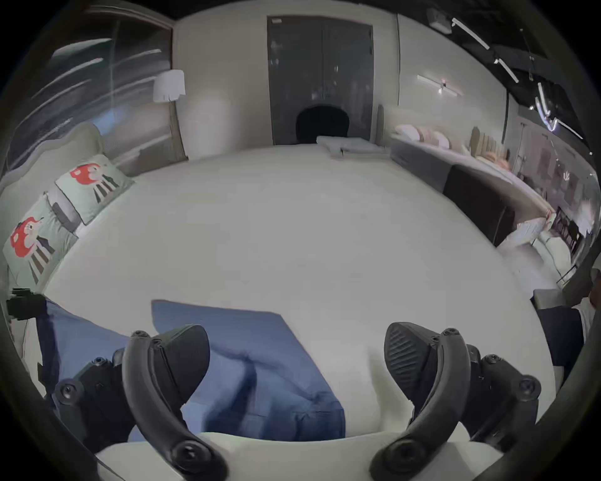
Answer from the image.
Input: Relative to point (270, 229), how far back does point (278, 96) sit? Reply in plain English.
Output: By about 1.517 metres.
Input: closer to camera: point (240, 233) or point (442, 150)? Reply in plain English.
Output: Point (240, 233) is nearer.
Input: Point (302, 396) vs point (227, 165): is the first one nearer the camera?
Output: Yes.
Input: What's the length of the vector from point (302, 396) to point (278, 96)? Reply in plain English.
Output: About 2.685 metres.
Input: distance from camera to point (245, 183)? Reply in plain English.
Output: Looks like 0.485 metres.
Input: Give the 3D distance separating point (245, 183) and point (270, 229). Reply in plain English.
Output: Straight line: 0.252 metres.
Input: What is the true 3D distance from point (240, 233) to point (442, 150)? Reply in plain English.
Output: Just about 2.345 metres.
